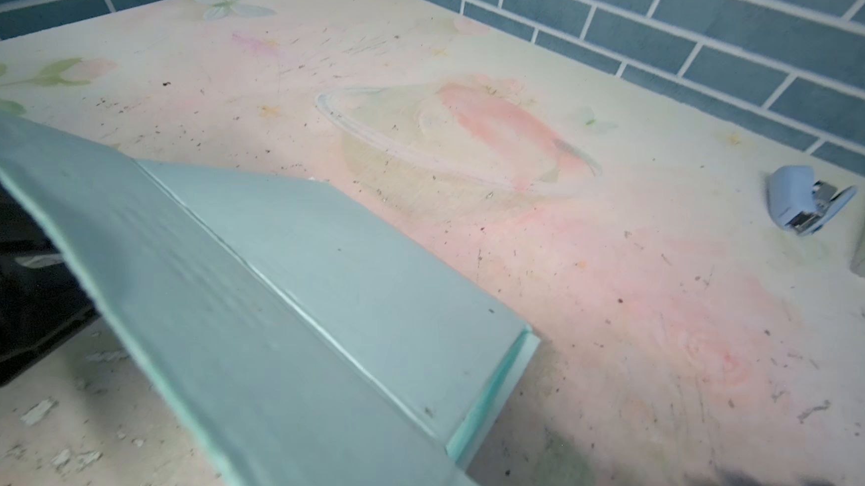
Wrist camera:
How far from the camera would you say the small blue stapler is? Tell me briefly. Estimated at 268 millimetres.
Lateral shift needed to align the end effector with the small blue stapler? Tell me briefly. It's 312 millimetres to the right.
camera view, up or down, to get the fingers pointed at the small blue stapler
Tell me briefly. Up.
